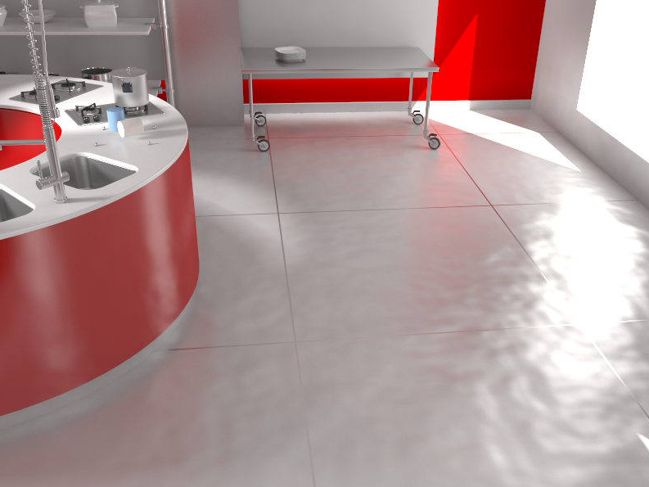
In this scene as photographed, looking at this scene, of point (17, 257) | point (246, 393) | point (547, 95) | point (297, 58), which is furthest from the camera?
point (547, 95)

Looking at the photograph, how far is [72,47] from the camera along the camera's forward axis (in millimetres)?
6132

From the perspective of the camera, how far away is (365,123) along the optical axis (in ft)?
21.8

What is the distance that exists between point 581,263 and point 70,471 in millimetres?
3061

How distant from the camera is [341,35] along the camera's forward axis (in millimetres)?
6318

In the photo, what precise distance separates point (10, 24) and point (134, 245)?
3.40 metres

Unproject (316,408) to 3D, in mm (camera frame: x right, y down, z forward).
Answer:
(-36, 725, 3170)

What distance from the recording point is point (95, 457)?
2.91 m

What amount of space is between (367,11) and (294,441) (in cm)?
433

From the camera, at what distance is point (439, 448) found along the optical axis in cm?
295

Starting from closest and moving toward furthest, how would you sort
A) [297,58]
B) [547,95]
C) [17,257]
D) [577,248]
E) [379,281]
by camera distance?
[17,257] < [379,281] < [577,248] < [297,58] < [547,95]

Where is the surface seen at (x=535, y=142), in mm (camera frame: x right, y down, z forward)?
(1840, -884, 6274)

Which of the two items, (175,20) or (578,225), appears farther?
(175,20)

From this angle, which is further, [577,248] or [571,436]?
[577,248]

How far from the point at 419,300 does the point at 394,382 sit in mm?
738

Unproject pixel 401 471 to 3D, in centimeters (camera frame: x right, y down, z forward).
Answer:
(30, 90, 284)

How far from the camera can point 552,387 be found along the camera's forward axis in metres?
3.30

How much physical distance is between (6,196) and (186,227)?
850 mm

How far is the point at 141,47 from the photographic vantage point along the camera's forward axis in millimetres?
6190

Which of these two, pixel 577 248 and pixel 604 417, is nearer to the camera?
pixel 604 417

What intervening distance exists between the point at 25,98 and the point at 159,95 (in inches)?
102

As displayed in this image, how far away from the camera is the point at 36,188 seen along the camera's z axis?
10.1 feet

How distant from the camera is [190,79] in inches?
247
